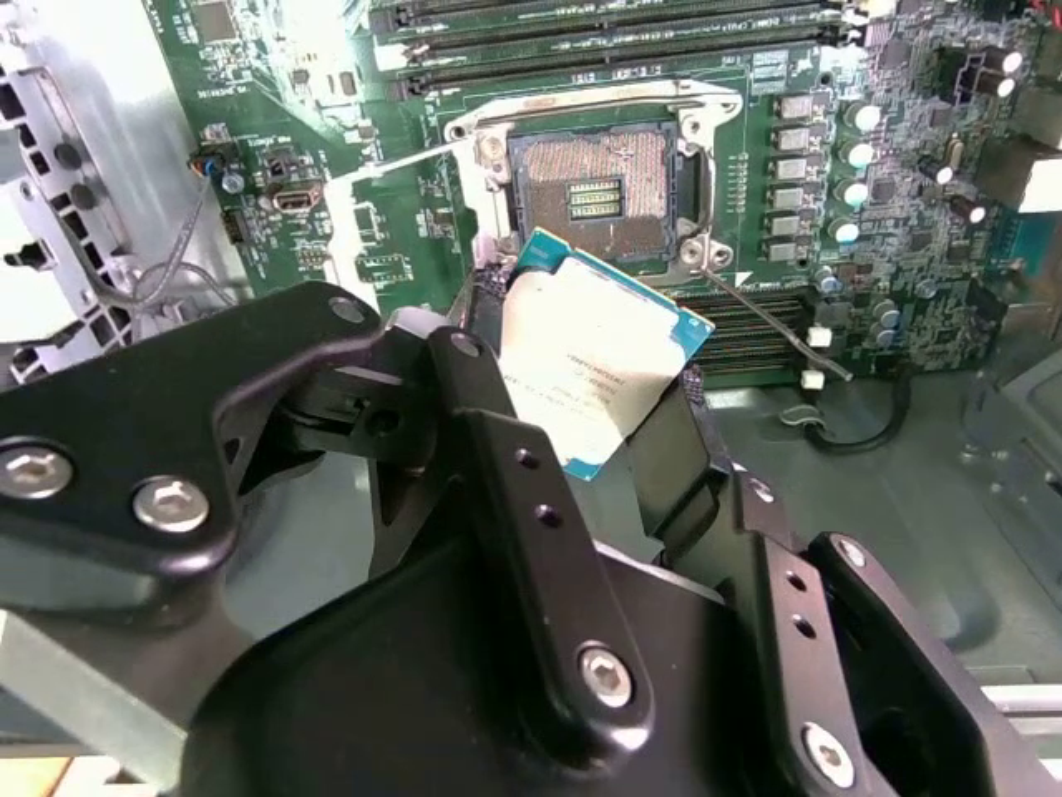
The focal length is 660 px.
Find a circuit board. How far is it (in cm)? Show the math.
Pixel: (820, 208)
Edge pixels: (219, 192), (979, 192)
Span in pixels = 979 - 219 = 760 px
Real span ~ 28.2 cm
Depth = focal length * real span / span in pixels = 660 * 28.2 / 760 = 24.5 cm
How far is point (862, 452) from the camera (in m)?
0.253
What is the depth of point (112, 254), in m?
0.277
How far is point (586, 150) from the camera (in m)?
0.231
